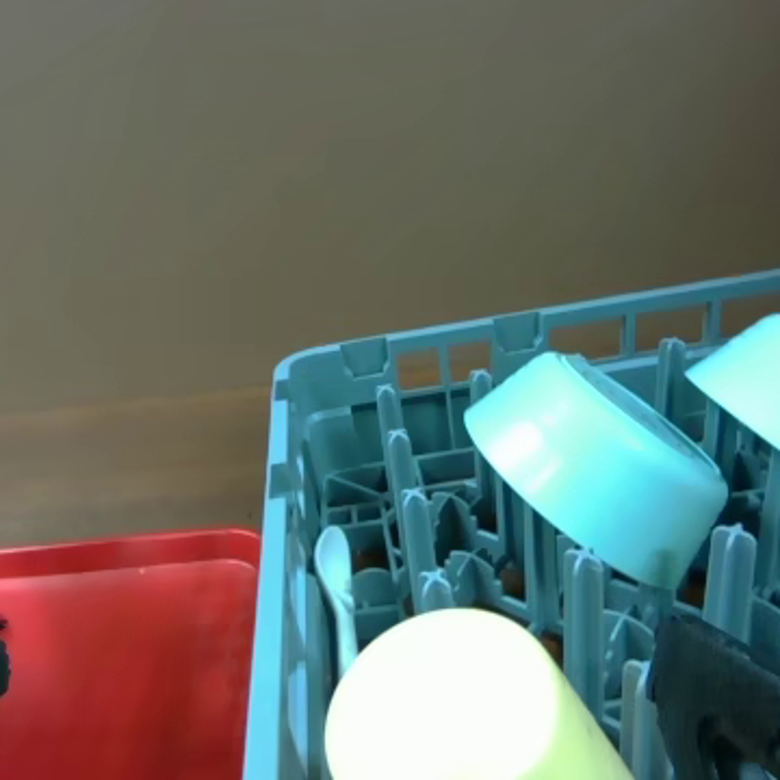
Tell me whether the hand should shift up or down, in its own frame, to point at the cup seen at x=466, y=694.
down
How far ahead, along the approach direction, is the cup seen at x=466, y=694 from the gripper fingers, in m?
0.040
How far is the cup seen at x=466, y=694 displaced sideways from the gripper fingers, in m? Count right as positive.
+0.032
